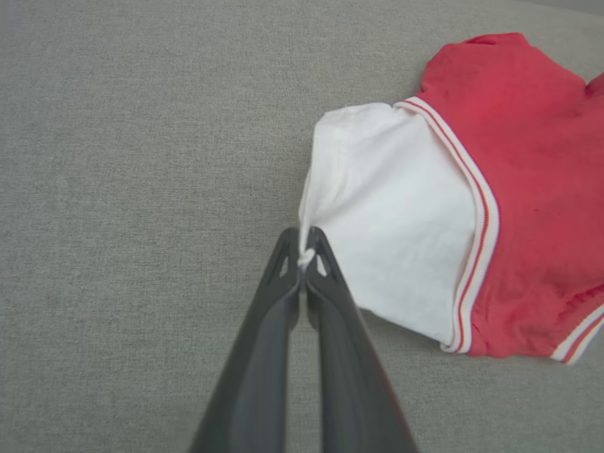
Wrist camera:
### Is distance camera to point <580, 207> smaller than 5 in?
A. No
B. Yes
A. No

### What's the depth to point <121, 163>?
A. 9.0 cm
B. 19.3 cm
B. 19.3 cm

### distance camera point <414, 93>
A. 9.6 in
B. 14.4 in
A. 9.6 in

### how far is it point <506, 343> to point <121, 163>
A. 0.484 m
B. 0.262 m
B. 0.262 m

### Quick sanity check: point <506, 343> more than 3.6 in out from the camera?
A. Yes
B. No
A. Yes

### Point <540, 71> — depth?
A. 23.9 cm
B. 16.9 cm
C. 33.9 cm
A. 23.9 cm

